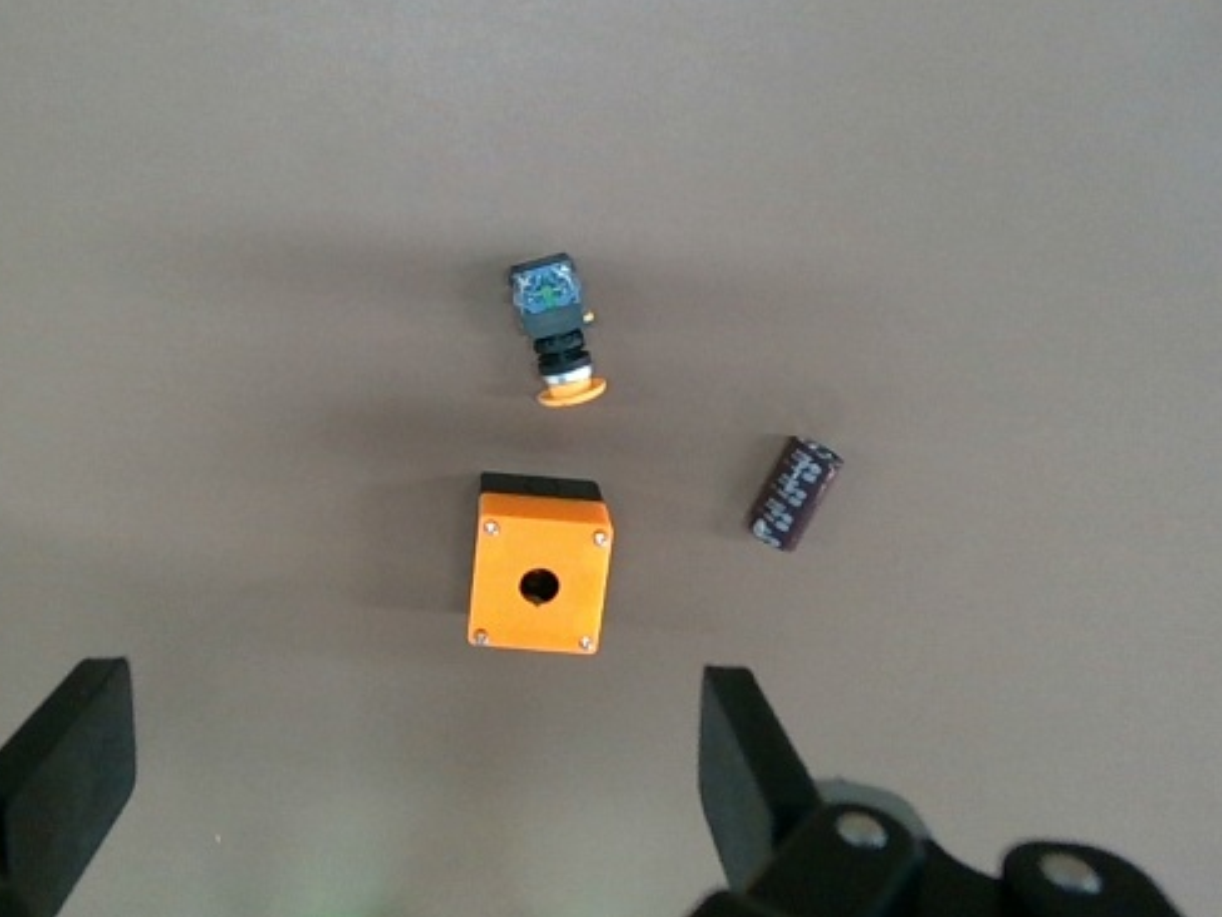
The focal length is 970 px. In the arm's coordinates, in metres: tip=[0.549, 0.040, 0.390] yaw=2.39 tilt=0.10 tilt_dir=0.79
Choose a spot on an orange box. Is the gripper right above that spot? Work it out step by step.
Orange box: pixel (542, 564)
Spot straight below the gripper: (465, 295)
Gap right in the image ≈ 0.041 m
Gap up in the image ≈ -0.137 m
Image right, in the arm's axes = (cos(yaw), sin(yaw)) = (cos(2.39), sin(2.39)) = (-0.731, 0.683)
Image up, in the arm's axes = (-sin(yaw), cos(yaw)) = (-0.683, -0.731)
Move = gap right × image right + gap up × image up = 0.041 × (-0.731, 0.683) + (-0.137) × (-0.683, -0.731) = (0.064, 0.128) m
New position = tip + move = (0.549, 0.040) + (0.064, 0.128) = (0.613, 0.168) m
Distance to move = √(0.064² + 0.128²) = 0.143 m
Lined up (within 0.02 m)? 0.143 ≥ 0.02, so no
